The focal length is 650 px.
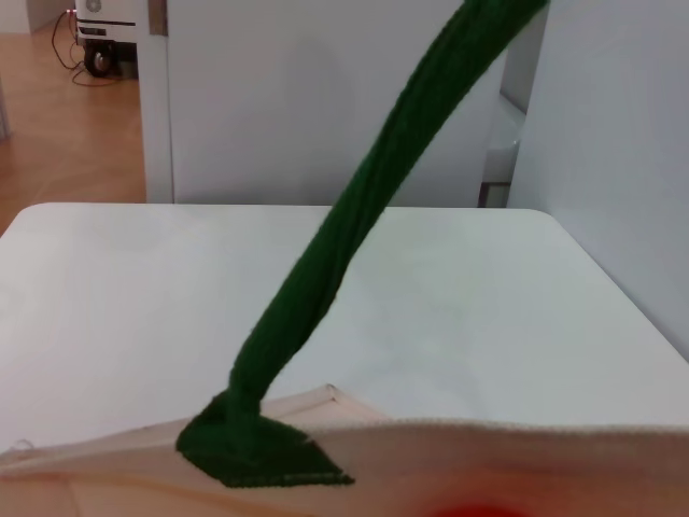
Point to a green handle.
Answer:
(354, 237)

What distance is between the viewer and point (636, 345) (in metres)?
0.535

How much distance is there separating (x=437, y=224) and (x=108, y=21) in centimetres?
308.1

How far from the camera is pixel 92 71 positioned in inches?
128.17

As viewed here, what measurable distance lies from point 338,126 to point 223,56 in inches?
5.68

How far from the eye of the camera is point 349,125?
737mm

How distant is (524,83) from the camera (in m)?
0.865

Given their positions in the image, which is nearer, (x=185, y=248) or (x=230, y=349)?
(x=230, y=349)

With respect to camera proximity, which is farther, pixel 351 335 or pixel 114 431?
pixel 351 335

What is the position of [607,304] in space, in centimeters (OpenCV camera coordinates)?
(22.9, 4.0, 58.9)

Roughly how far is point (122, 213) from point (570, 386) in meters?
0.470

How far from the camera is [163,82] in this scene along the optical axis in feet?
2.234

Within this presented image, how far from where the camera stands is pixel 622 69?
0.609 metres

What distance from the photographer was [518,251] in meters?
0.669

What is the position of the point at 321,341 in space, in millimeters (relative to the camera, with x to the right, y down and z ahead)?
(-24, 64, 507)

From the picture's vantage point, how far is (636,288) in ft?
1.953

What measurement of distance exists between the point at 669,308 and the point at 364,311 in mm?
255

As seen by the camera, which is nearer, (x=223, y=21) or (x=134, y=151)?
(x=223, y=21)
